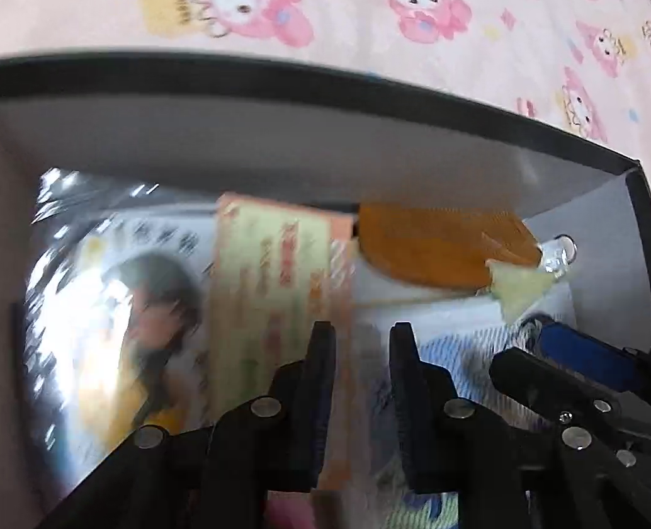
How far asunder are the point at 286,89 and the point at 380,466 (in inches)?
5.63

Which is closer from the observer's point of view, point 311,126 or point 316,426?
point 316,426

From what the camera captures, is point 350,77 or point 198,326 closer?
point 350,77

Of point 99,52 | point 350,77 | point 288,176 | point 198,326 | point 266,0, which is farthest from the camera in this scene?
point 266,0

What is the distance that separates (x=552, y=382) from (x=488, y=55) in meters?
0.26

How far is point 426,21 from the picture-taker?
0.805 feet

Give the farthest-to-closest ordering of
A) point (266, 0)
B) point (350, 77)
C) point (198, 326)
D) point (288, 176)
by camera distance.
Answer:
point (266, 0), point (288, 176), point (198, 326), point (350, 77)

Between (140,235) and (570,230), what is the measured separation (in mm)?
241

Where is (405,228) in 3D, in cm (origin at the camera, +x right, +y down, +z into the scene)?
(3.9, -1.7, 18.5)

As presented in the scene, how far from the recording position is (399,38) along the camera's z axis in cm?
23.4

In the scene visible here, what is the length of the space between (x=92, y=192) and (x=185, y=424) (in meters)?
0.09

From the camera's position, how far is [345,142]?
12.6cm

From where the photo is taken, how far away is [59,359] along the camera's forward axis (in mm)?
106

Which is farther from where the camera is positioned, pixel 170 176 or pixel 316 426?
pixel 170 176

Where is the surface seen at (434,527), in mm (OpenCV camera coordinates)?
(47, 124, 145)

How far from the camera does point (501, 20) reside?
278mm

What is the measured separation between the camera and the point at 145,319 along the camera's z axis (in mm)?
118

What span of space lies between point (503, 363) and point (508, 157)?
8.5 centimetres

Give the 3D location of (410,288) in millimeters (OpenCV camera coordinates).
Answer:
(38, 11, 173)

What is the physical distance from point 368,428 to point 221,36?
202 millimetres

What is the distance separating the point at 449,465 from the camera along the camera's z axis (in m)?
0.07

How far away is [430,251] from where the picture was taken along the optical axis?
0.18m

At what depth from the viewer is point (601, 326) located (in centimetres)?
19.3
